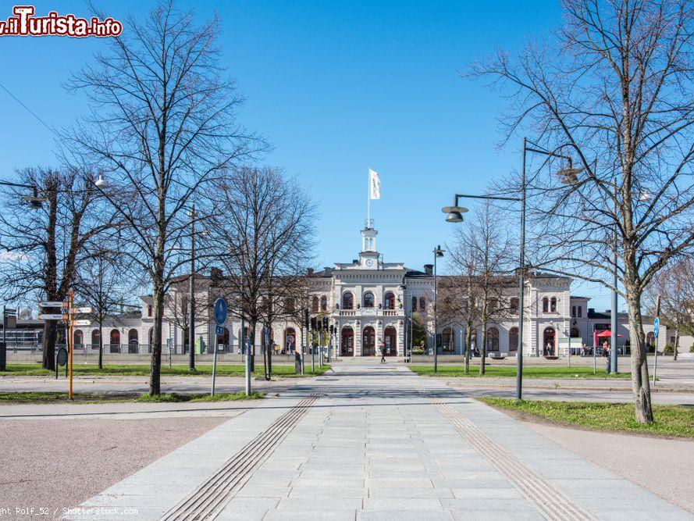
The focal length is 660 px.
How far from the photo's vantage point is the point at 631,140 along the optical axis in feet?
45.5

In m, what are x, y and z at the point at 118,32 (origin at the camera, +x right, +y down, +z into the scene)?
(-6.50, -6.48, 18.69)

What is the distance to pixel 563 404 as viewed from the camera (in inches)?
733

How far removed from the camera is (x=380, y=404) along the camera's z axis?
1934 centimetres

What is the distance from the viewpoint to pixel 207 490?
306 inches

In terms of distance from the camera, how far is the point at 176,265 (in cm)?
1909

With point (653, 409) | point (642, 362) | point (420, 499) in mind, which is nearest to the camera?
point (420, 499)

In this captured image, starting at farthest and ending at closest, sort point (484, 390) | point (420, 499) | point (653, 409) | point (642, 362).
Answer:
point (484, 390) → point (653, 409) → point (642, 362) → point (420, 499)

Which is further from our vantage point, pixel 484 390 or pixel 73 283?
pixel 73 283

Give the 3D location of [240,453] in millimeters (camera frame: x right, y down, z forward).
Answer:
(-1676, 3022, 10287)

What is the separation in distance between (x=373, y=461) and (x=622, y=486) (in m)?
3.48

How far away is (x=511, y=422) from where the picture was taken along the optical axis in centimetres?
1442

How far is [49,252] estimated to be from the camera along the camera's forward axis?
34.6m

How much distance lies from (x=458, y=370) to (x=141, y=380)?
62.6ft

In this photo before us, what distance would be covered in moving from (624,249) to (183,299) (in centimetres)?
3944

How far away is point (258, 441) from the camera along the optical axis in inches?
453

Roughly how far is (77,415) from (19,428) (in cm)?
285

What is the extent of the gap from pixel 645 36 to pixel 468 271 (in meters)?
23.3

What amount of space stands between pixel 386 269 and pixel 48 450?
6998cm

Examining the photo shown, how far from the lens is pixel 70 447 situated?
432 inches

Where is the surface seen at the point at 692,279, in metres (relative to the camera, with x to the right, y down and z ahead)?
(9.54, 0.52, 18.00)

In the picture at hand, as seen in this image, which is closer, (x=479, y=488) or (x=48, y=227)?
(x=479, y=488)
